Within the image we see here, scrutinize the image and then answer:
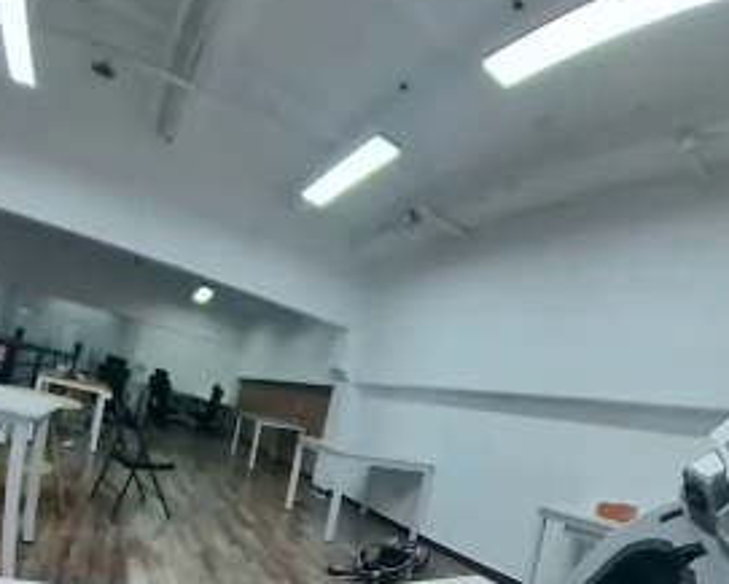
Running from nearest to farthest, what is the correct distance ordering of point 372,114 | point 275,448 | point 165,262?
1. point 372,114
2. point 165,262
3. point 275,448

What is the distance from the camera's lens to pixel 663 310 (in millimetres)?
2157

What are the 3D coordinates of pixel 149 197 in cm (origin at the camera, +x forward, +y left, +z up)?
(404.3, 213.9, 100.7)

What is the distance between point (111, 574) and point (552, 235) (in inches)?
143.47

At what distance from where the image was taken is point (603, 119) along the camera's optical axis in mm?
2508

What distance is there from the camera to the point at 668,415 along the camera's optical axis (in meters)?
1.956

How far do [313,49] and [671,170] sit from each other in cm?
261.6

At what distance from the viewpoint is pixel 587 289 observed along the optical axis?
268.4cm

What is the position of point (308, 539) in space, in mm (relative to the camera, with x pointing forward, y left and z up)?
(2720, 483, -1849)

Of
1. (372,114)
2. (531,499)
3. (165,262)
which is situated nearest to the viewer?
(531,499)

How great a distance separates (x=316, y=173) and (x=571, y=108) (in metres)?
2.534

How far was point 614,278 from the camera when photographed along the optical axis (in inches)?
99.61

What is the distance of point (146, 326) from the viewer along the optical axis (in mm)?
5663

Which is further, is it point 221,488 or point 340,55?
point 221,488

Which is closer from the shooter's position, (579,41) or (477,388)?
(579,41)

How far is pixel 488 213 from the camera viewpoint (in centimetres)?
368.6

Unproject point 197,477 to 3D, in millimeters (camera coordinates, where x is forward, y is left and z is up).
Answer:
(3902, 1825, -1865)

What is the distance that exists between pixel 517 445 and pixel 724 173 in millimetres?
2403

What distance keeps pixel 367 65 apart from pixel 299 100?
750 millimetres

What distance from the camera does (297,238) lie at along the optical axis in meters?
4.815

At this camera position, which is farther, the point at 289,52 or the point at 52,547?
the point at 289,52

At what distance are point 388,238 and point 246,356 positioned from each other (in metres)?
2.999

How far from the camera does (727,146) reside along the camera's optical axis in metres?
2.014
